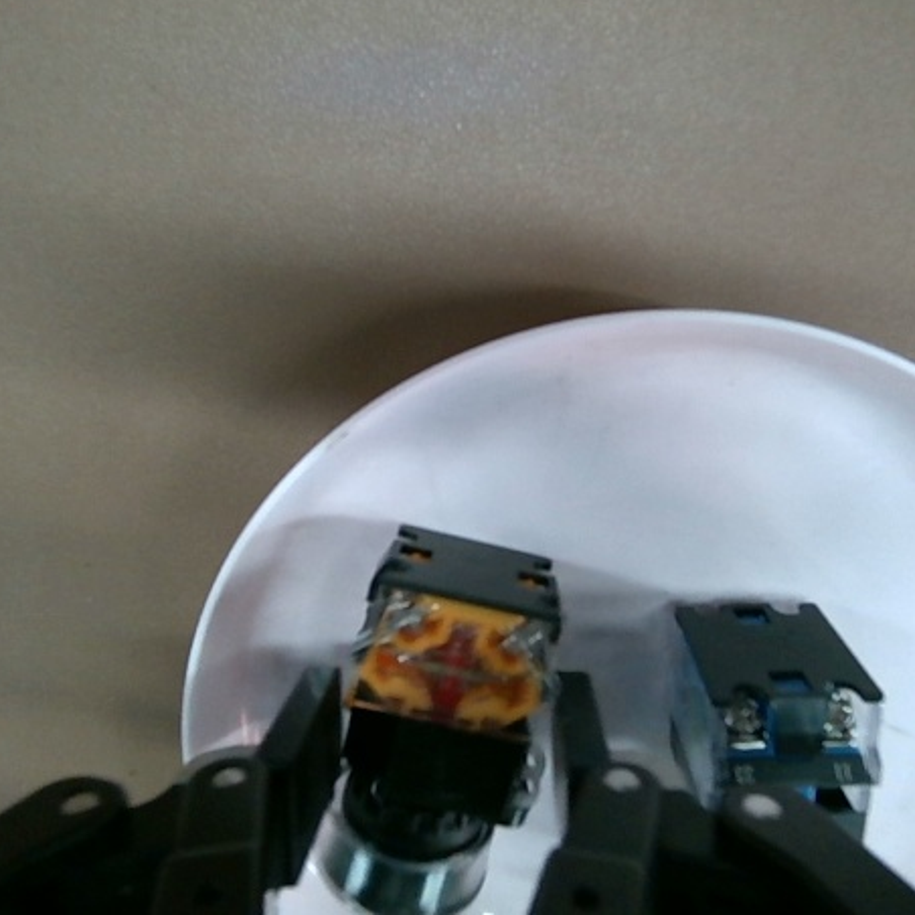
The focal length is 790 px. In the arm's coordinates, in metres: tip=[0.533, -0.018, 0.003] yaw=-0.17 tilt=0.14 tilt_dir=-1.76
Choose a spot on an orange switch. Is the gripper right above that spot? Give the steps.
Orange switch: at (452, 669)
Where the gripper would land: (449, 717)
Offset right in the image ~ 0.003 m
Offset up in the image ~ 0.026 m
Image right, in the arm's axes = (cos(yaw), sin(yaw)) = (cos(-0.17), sin(-0.17)) = (0.986, -0.169)
Image up, in the arm's axes = (-sin(yaw), cos(yaw)) = (0.169, 0.986)
Move = offset right * image right + offset up * image up = 0.003 * (0.986, -0.169) + 0.026 * (0.169, 0.986) = (0.007, 0.025) m
New position = tip + move = (0.533, -0.018) + (0.007, 0.025) = (0.540, 0.007) m
Length of the move = sqrt(0.007**2 + 0.025**2) = 0.026 m
Lined up (within 0.02 m)? 0.026 >= 0.02, so no
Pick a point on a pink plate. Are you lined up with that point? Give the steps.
Pink plate: at (699, 430)
Where the gripper would land: (449, 717)
Offset right in the image ~ 0.050 m
Offset up in the image ~ 0.060 m
Image right, in the arm's axes = (cos(yaw), sin(yaw)) = (cos(-0.17), sin(-0.17)) = (0.986, -0.169)
Image up, in the arm's axes = (-sin(yaw), cos(yaw)) = (0.169, 0.986)
Move = offset right * image right + offset up * image up = 0.050 * (0.986, -0.169) + 0.060 * (0.169, 0.986) = (0.059, 0.051) m
New position = tip + move = (0.533, -0.018) + (0.059, 0.051) = (0.592, 0.033) m
Length of the move = sqrt(0.059**2 + 0.051**2) = 0.078 m
Lined up (within 0.02 m)? 0.078 >= 0.02, so no
